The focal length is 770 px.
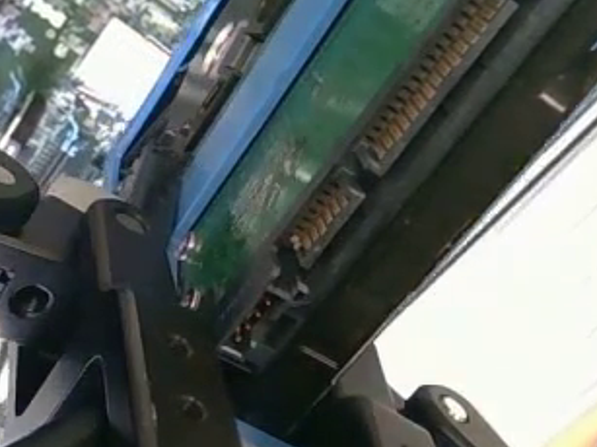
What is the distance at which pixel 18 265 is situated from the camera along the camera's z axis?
104 millimetres

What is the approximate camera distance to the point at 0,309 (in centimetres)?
10.5

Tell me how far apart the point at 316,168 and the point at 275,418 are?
0.124ft

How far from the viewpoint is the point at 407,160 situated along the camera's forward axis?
10.0cm

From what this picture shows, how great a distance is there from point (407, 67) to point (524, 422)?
2.069ft

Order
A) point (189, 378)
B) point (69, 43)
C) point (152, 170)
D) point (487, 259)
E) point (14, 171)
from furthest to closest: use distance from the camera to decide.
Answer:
point (487, 259) > point (69, 43) > point (152, 170) > point (14, 171) > point (189, 378)

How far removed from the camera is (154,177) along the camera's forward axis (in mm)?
144

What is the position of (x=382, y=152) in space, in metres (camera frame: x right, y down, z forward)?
(0.010, -0.009, 0.102)

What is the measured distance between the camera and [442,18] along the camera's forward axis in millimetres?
96

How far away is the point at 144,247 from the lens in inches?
4.35

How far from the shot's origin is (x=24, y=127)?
463 millimetres

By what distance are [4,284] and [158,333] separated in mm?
28

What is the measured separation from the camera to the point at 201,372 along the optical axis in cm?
8.9

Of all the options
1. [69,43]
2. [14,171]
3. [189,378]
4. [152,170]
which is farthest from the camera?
[69,43]

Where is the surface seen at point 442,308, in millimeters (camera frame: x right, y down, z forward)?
(105, 63, 592)

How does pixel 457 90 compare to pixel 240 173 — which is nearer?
pixel 457 90

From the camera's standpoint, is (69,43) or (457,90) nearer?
(457,90)

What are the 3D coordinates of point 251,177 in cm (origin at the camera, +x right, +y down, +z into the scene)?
(-0.8, -0.7, 12.1)

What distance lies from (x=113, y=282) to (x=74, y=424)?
0.022 meters

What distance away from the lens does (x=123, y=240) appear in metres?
0.110

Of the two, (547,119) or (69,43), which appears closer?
(547,119)

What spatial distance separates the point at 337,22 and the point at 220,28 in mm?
54

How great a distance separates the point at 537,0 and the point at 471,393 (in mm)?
582
